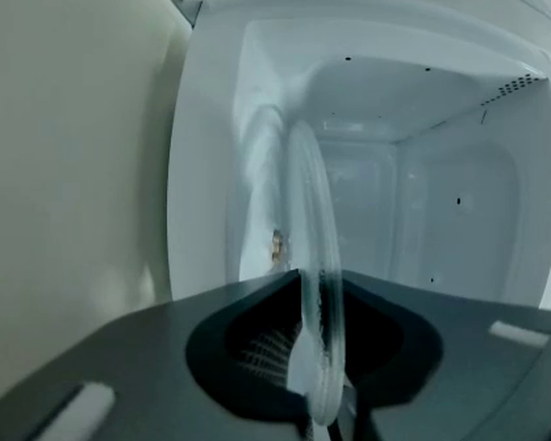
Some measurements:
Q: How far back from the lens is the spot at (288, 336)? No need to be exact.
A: 108 millimetres.
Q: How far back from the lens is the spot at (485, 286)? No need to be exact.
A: 116 millimetres.
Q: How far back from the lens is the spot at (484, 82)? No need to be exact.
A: 63 millimetres.
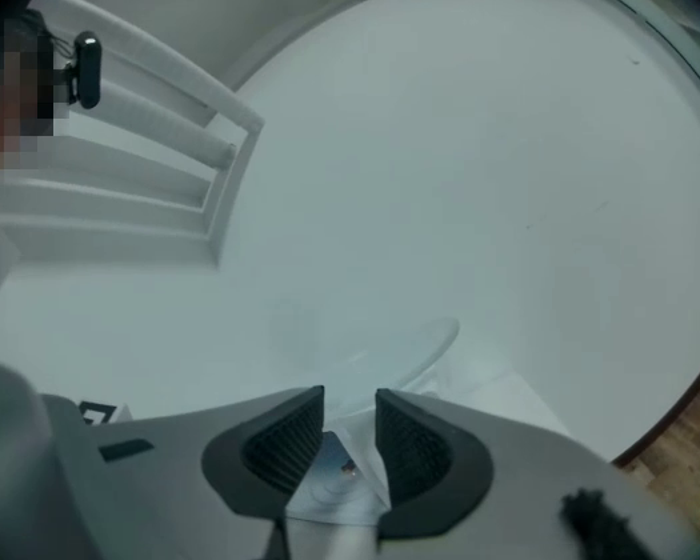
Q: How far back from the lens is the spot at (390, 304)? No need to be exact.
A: 494 millimetres.
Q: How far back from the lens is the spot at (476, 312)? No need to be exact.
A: 410 millimetres.
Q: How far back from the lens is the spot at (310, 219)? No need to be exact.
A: 599 millimetres.
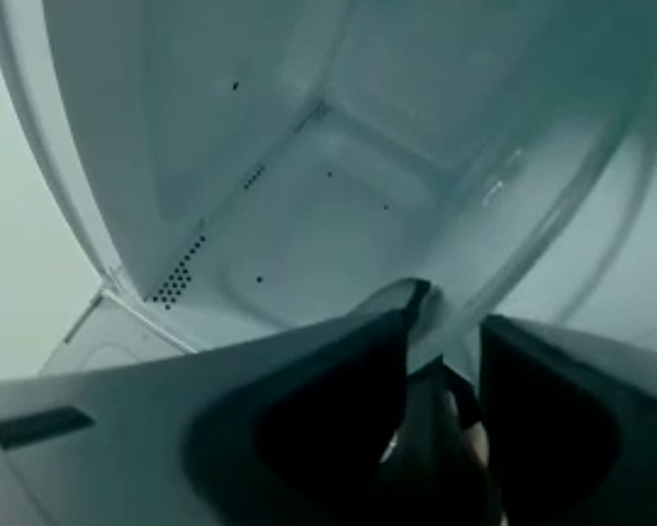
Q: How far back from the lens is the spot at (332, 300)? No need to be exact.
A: 310 millimetres.
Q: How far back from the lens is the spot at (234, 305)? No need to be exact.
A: 277 millimetres.
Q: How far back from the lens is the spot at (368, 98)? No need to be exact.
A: 339 millimetres.
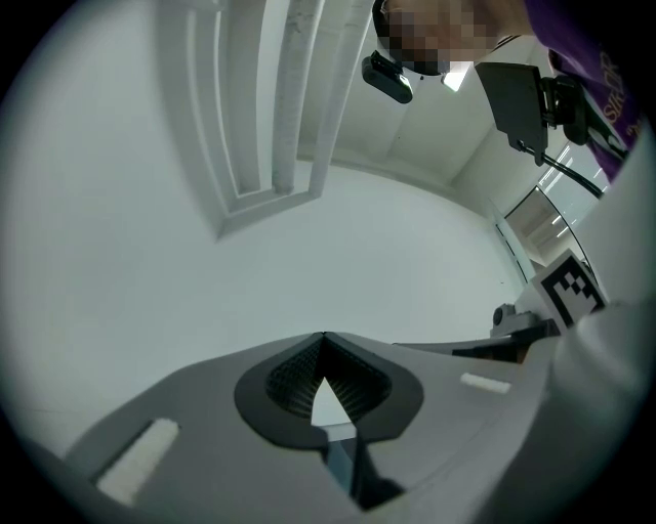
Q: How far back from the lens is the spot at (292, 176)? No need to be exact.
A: 879 millimetres.
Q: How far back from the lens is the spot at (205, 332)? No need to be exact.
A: 439 millimetres.
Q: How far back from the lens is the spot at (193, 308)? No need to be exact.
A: 462 millimetres.
